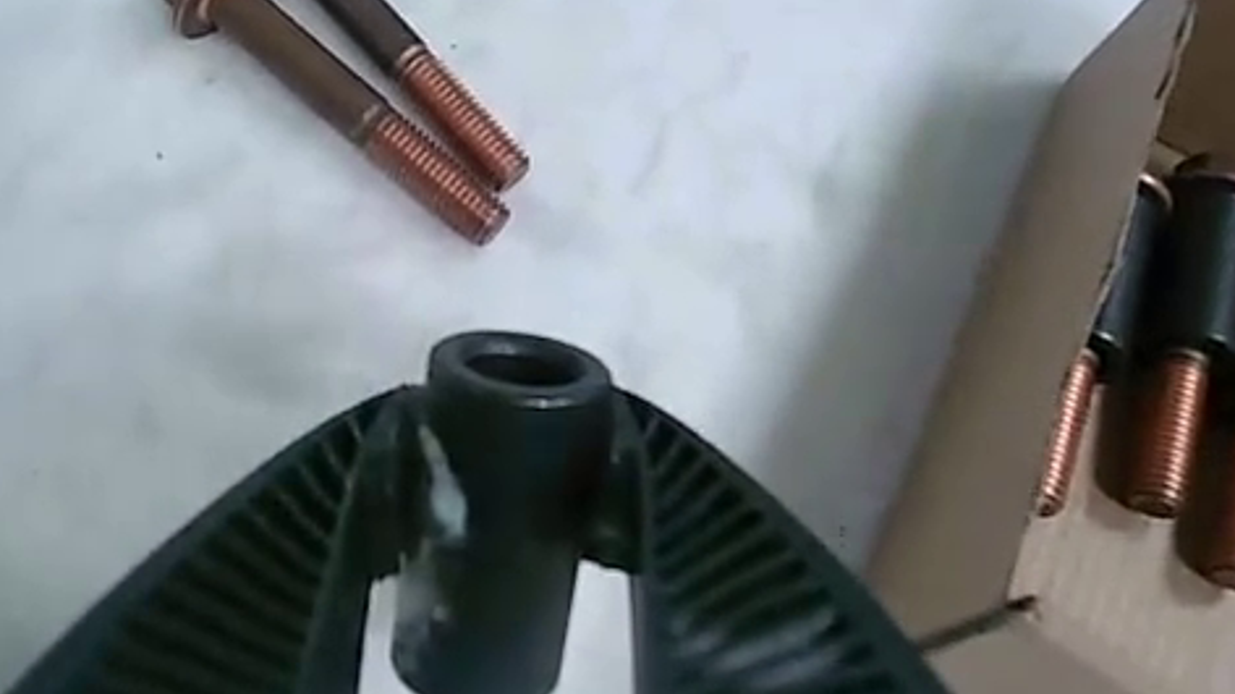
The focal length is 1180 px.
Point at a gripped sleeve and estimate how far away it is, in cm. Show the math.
Pixel: (503, 587)
Edges: (419, 513), (593, 535)
Size in the image = √((593 − 419)² + (535 − 513)²) = 175 px
Actual size ≈ 1.9 cm
Distance from the camera = focal length × actual size / size in the image = 1180 × 1.9 / 175 = 12.8 cm
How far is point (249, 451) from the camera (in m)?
0.187
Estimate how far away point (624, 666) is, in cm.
18.2
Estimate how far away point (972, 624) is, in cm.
15.2
